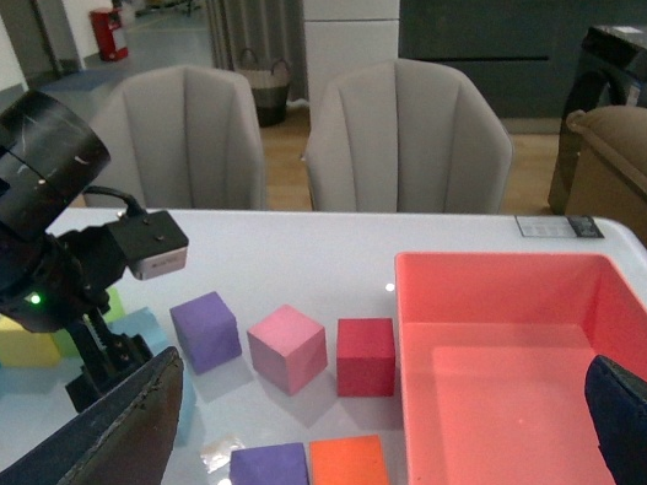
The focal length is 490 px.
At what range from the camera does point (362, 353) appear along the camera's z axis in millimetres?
502

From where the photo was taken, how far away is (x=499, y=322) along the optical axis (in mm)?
614

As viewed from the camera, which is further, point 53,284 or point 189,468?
point 189,468

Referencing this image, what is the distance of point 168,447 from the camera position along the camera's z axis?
0.305ft

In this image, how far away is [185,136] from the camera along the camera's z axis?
1.188m

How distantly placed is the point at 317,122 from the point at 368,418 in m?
0.662

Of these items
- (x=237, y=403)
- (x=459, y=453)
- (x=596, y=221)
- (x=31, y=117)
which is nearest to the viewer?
(x=31, y=117)

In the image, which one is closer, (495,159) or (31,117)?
(31,117)

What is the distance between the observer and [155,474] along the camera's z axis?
0.289ft

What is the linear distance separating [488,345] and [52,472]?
576 millimetres

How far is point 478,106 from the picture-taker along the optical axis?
1.009m

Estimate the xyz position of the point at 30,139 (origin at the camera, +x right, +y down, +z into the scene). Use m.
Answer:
(-0.161, -0.057, 0.276)

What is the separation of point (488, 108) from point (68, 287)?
91.1 cm

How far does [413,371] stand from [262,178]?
687 millimetres

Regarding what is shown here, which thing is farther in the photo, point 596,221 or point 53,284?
point 596,221

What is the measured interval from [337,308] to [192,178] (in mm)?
700

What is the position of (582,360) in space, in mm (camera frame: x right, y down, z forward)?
(305, 139, 555)

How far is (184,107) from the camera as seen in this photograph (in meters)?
1.166

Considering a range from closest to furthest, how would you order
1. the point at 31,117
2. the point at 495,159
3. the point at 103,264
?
the point at 31,117 < the point at 103,264 < the point at 495,159

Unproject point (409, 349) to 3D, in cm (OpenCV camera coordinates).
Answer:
(10.5, 13.0, 58.6)

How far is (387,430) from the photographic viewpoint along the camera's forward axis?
49.3 cm

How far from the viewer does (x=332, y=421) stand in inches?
19.96

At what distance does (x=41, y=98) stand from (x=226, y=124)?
847mm
